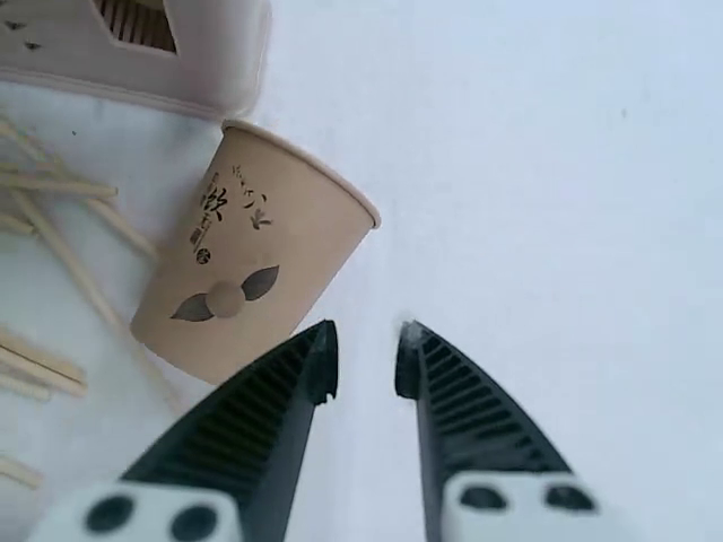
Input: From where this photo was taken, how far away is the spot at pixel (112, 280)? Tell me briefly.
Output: Roughly 230 millimetres from the viewpoint.
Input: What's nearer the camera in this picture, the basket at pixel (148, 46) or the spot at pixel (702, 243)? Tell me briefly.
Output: The basket at pixel (148, 46) is nearer.
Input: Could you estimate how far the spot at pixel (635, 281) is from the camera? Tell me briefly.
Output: Its depth is about 276 millimetres.
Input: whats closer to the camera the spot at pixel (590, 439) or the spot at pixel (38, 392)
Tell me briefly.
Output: That would be the spot at pixel (38, 392).
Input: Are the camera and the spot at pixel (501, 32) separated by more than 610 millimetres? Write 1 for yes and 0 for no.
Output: 0
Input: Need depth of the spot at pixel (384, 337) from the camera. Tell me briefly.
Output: 251 millimetres or so.
